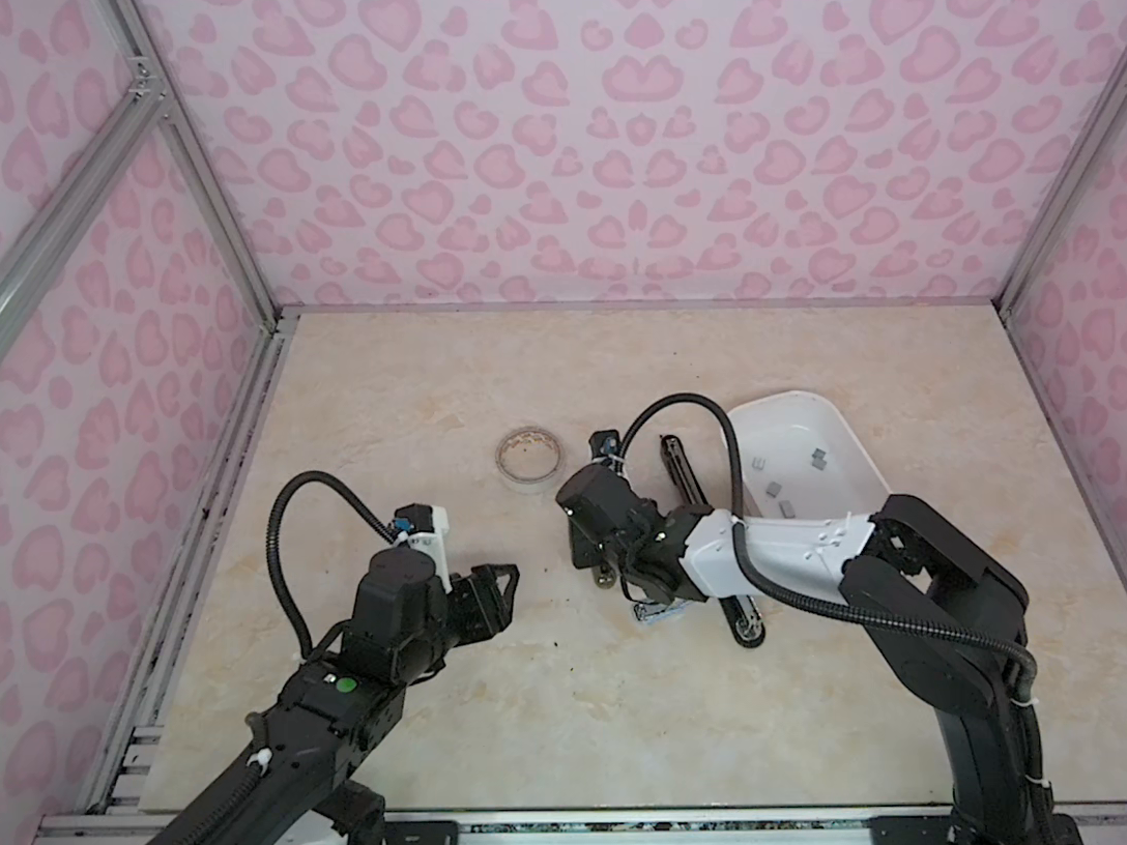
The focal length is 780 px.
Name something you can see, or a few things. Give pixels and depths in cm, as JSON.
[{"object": "clear tape roll", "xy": [527, 454], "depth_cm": 105.6}]
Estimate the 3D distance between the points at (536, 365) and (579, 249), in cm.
19.1
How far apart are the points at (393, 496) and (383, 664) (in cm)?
40.9
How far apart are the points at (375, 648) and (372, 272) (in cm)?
71.3
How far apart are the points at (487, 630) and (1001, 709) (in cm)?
44.0
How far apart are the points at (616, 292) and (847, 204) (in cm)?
37.4
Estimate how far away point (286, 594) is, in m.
0.637
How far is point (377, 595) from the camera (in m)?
0.636
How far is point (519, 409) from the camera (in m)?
1.113
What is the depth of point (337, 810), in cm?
64.8
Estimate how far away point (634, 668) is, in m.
0.876
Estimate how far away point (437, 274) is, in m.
1.221
